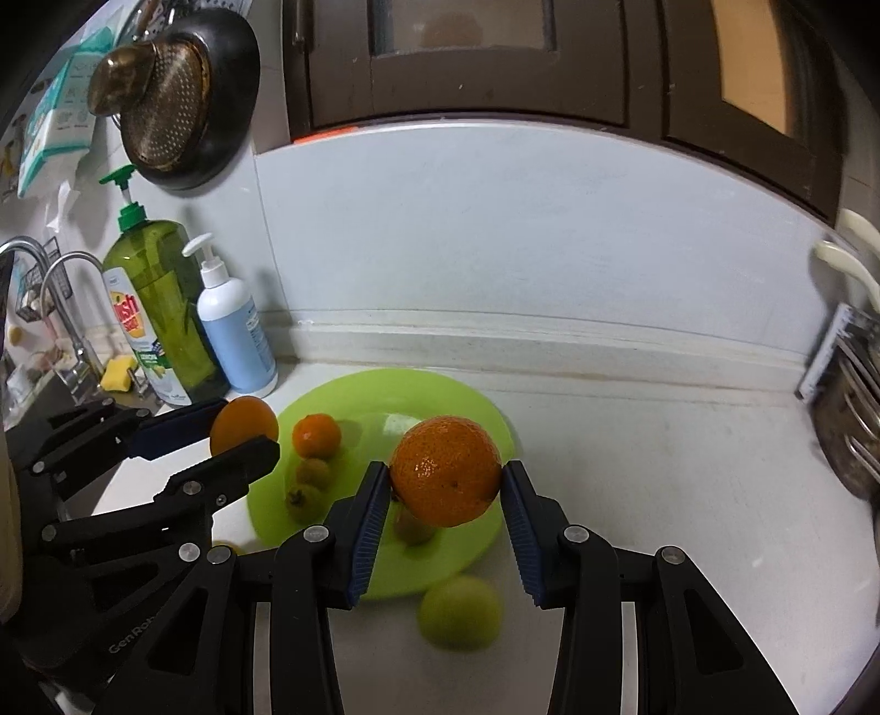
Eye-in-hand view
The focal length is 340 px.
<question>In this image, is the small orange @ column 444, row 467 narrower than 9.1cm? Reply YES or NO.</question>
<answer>YES</answer>
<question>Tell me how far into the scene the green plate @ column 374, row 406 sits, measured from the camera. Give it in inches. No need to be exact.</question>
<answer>12in</answer>
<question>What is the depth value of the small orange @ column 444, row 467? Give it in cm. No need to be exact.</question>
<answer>11cm</answer>
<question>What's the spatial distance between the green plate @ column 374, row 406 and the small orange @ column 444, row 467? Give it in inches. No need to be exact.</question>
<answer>9in</answer>
